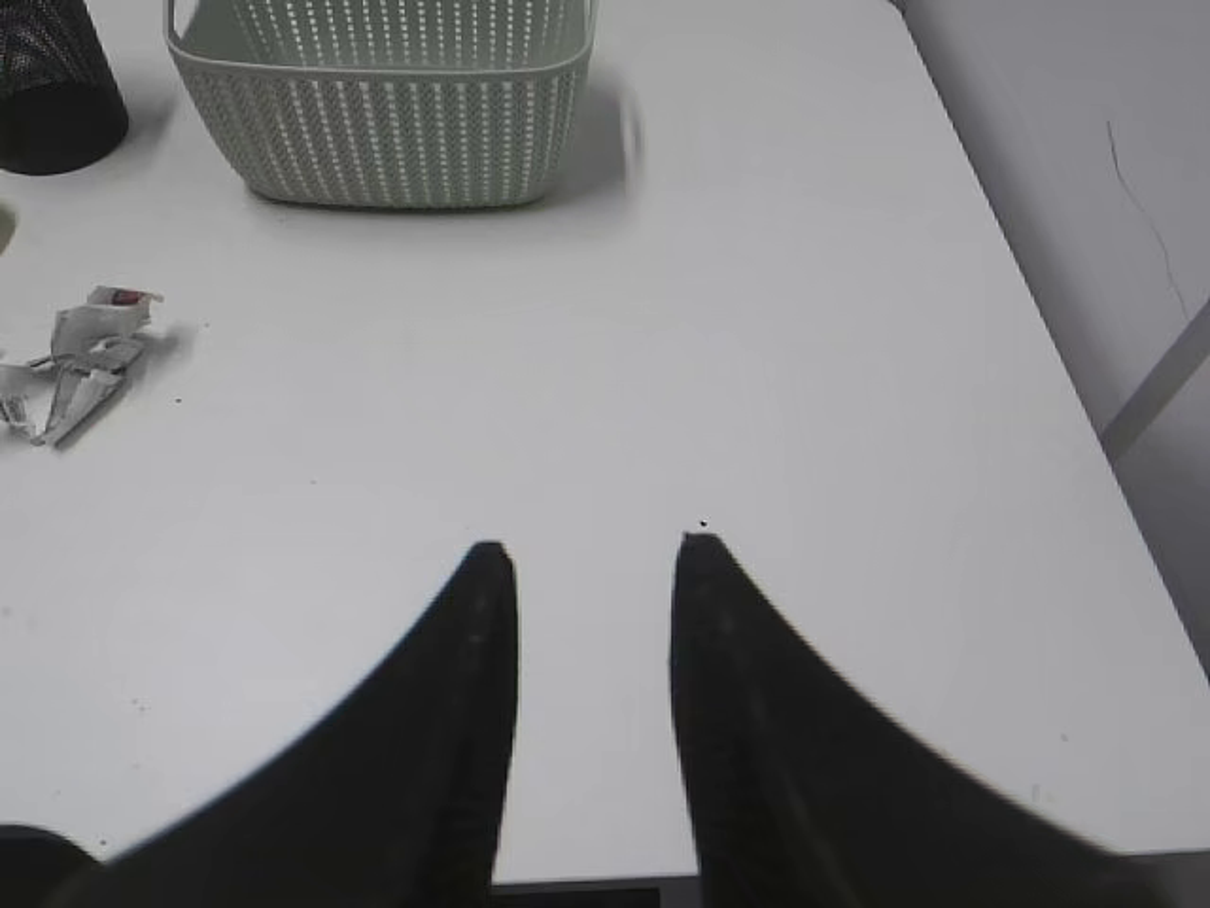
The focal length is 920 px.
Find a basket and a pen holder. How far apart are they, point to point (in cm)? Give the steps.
Basket: pixel (388, 106), depth ≈ 43.8 cm
Pen holder: pixel (53, 86), depth ≈ 48.3 cm
Gap across the image ≈ 18.5 cm
Depth gap = 48.3 - 43.8 = 4.5 cm
Distance = √(gap across the image² + depth gap²) = √(18.5² + 4.5²) = 19.0 cm
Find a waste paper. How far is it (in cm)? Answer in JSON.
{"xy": [74, 360], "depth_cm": 40.7}
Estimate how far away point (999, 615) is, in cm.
36.8
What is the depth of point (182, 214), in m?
0.492
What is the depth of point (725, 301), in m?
0.466
